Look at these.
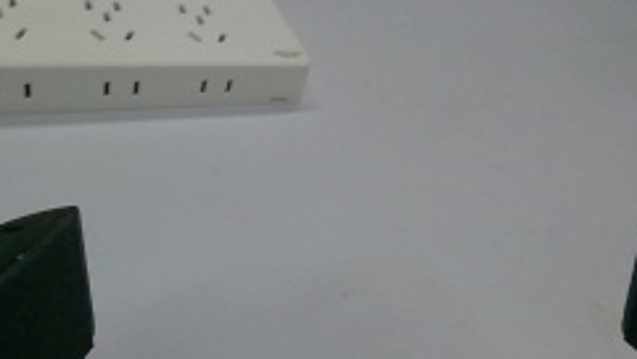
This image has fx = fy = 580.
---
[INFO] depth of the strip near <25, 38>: 9.4 inches
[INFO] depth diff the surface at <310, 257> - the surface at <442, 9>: -8.1 inches
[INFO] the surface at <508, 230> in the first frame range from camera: 11.2 inches
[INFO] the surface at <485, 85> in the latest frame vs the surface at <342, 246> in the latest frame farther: the surface at <485, 85> in the latest frame
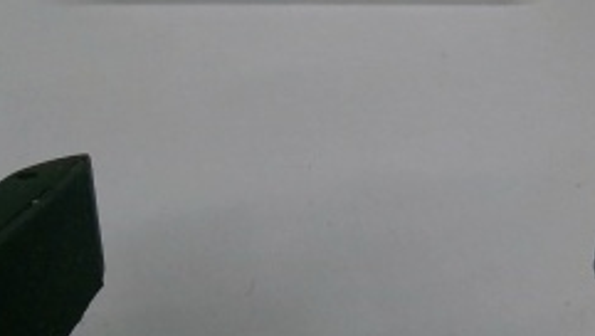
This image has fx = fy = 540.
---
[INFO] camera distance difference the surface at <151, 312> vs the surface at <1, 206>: 3.0 inches
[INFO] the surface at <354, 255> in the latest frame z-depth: 6.8 inches
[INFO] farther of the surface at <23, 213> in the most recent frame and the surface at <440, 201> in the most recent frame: the surface at <440, 201> in the most recent frame
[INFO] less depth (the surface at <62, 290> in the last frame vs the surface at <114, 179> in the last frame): the surface at <62, 290> in the last frame
